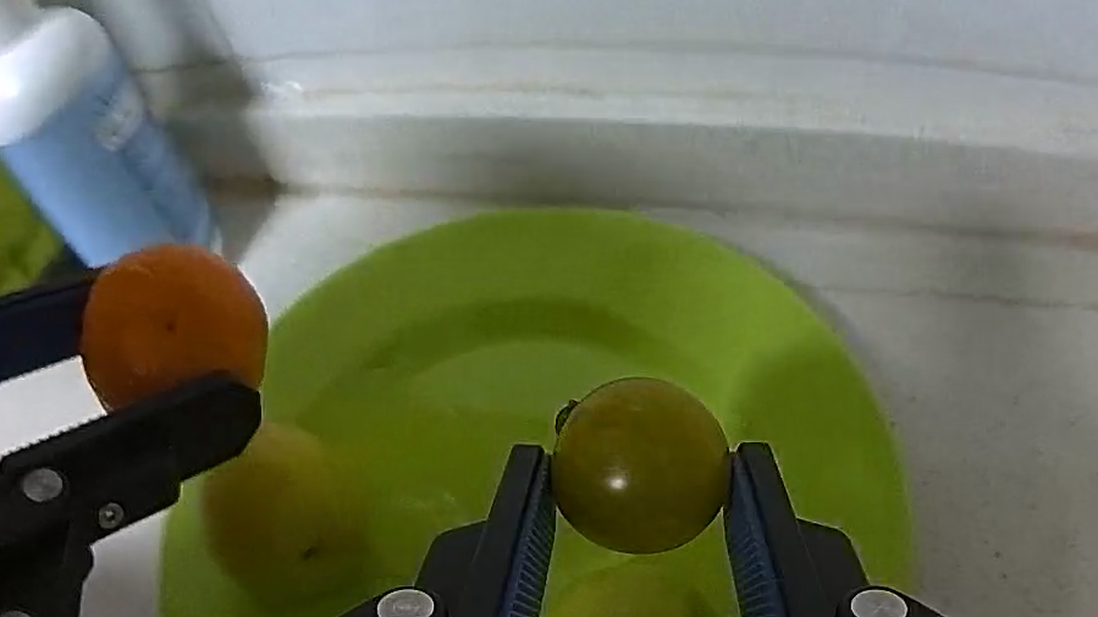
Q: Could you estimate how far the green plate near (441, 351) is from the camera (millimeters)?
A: 243 millimeters
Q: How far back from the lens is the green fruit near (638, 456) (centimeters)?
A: 10.8 centimeters
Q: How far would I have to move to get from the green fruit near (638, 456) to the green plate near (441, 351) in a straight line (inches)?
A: 5.9 inches
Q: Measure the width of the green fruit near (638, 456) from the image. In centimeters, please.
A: 2.7 centimeters
